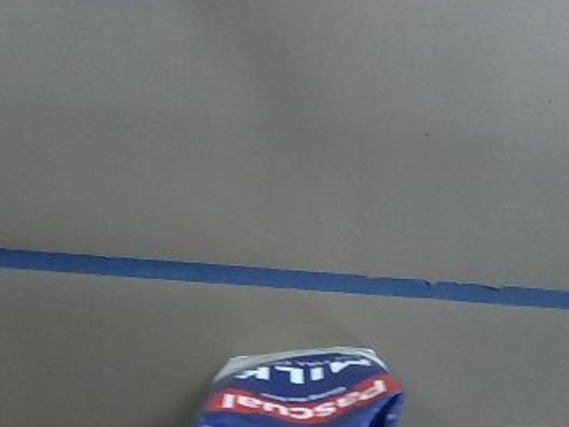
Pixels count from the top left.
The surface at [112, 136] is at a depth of 39.5 cm.
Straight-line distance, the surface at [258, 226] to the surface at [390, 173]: 7.5 cm.
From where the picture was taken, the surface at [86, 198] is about 39.3 cm away.
